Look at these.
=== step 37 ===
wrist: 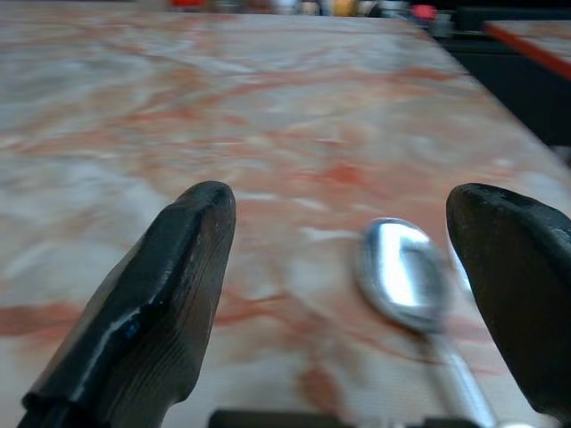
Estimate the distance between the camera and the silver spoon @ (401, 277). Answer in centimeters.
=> 16.4 centimeters
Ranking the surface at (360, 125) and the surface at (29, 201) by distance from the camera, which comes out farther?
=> The surface at (360, 125)
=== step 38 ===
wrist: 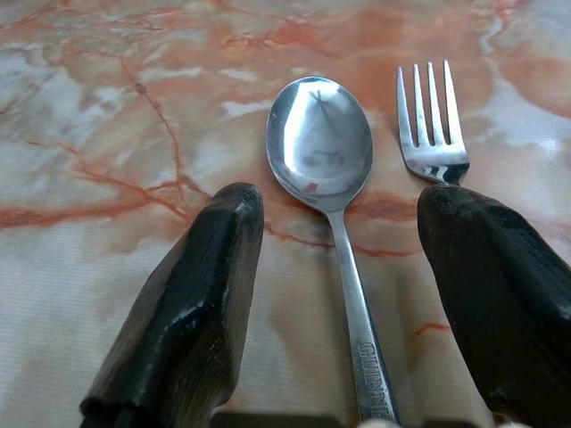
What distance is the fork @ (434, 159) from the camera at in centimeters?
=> 13.3 centimeters
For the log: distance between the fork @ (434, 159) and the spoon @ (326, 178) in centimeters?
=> 4.2 centimeters
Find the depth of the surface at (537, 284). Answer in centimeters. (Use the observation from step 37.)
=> 6.7 centimeters
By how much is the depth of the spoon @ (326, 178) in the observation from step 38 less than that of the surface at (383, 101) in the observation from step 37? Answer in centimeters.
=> 24.6 centimeters
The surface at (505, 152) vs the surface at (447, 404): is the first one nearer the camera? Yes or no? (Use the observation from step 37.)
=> No
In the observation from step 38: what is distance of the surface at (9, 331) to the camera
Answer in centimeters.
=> 11.3 centimeters
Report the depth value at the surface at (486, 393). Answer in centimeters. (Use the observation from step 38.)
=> 7.4 centimeters
